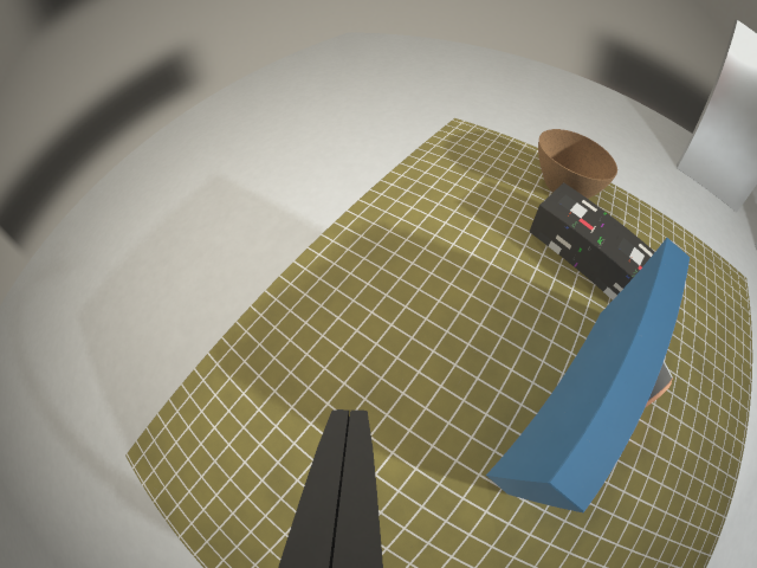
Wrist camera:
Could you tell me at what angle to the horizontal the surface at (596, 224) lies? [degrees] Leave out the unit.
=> 0
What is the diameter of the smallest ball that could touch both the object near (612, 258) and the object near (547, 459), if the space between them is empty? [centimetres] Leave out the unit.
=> 3.0
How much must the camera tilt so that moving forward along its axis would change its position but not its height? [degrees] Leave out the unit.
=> 57
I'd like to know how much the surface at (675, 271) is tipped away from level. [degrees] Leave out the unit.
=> 0
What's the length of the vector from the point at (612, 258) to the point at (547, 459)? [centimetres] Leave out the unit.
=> 27.4
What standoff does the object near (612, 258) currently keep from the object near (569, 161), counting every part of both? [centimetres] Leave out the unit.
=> 1.0
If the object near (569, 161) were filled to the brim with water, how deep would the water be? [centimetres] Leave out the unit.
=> 7.0
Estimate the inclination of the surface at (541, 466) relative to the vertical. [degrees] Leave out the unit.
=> 0
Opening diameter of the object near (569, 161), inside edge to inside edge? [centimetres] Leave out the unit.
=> 13.8
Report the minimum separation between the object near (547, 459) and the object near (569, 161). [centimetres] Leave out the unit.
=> 17.6
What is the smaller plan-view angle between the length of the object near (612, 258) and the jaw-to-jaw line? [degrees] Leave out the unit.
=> 51
